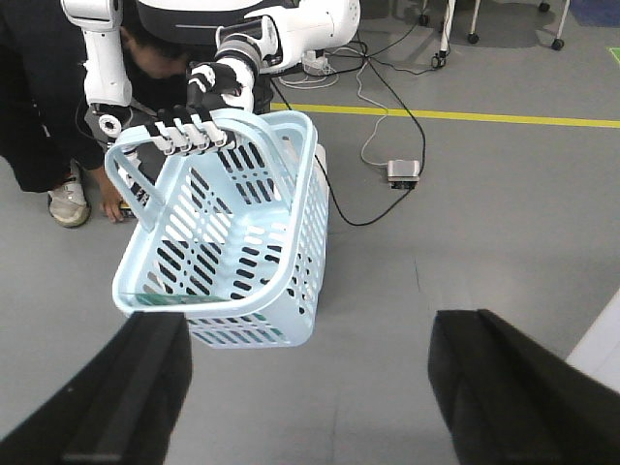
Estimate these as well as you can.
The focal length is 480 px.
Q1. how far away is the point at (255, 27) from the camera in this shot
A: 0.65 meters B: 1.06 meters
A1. A

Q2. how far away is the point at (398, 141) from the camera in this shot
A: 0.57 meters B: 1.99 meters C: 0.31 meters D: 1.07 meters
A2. B

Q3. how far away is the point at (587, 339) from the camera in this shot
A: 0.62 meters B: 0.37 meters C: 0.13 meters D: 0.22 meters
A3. A

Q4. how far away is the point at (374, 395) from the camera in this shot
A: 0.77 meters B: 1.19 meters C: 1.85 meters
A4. B

